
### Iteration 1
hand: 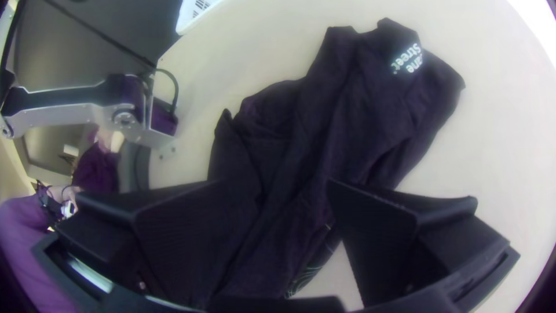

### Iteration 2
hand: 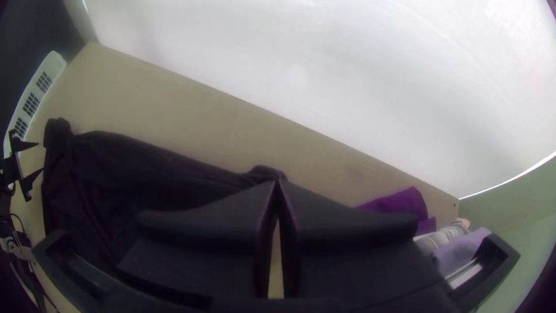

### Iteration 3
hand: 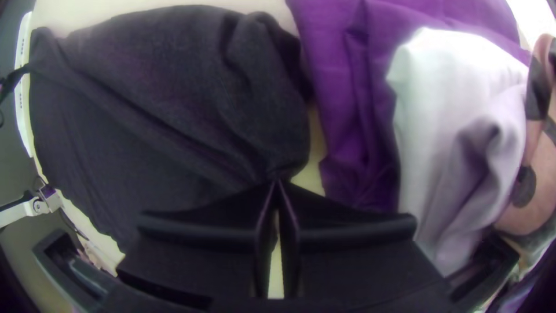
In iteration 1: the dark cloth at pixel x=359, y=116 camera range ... 15.5 centimeters
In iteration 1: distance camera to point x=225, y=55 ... 30.1 centimeters
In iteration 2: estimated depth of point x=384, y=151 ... 47.4 centimeters
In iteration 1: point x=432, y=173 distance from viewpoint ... 13.4 centimeters
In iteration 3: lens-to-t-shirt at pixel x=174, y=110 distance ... 12.3 centimeters
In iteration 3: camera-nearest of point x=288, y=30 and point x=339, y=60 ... point x=339, y=60
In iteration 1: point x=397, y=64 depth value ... 14.8 centimeters
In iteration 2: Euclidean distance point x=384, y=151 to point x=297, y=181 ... 30.8 centimeters
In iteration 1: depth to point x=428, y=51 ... 14.6 centimeters
